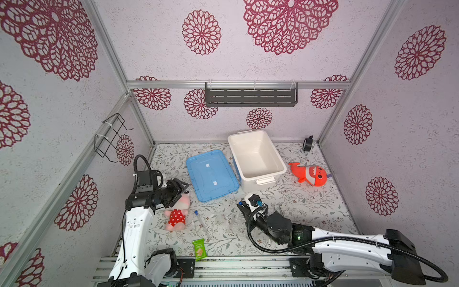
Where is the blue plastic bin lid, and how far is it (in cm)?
(211, 177), 106.6 cm
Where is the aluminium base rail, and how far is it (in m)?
(272, 269), 0.769 m
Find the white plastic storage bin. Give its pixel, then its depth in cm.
(257, 160), 115.1 cm
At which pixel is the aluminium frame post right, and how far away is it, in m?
(337, 119), 1.105 m
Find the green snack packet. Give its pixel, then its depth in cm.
(200, 253), 78.5 cm
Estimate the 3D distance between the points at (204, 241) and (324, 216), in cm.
61.6
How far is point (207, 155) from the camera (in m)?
1.165
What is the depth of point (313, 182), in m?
0.960
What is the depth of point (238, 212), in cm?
92.0
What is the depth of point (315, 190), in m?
1.001
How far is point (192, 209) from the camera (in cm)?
93.1
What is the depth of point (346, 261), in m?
0.571
